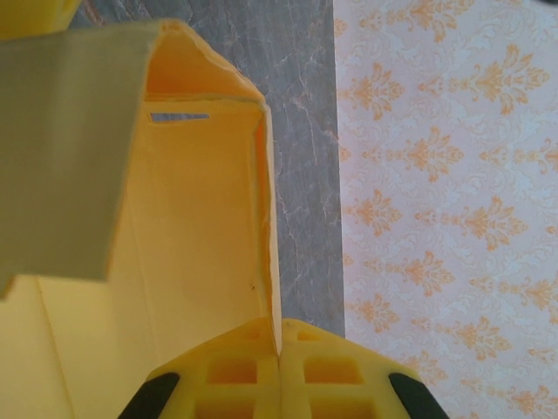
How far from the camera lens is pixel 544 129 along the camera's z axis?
0.310 meters

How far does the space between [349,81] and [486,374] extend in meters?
0.384

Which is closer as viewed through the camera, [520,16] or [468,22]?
[520,16]

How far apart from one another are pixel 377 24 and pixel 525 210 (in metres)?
0.243

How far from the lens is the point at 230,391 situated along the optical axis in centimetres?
5.9

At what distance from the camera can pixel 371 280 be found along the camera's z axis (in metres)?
0.452

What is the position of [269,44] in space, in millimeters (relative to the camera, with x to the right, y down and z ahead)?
(-10, -127, 267)

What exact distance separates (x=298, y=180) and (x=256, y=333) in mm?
250

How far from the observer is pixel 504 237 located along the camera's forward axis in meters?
0.354

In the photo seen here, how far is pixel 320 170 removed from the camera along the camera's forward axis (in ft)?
1.181

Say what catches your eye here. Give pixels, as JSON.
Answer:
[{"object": "upright wall", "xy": [210, 219]}]

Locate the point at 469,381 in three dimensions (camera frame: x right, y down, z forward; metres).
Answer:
(0.233, 0.218, 0.421)

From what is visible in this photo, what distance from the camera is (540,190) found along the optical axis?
326mm

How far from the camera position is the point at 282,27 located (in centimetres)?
28.0

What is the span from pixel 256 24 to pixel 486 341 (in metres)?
0.417

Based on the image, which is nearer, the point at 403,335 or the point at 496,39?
the point at 496,39

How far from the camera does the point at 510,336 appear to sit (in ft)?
1.246

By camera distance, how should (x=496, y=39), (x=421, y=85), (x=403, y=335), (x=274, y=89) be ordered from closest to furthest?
(x=274, y=89), (x=496, y=39), (x=421, y=85), (x=403, y=335)
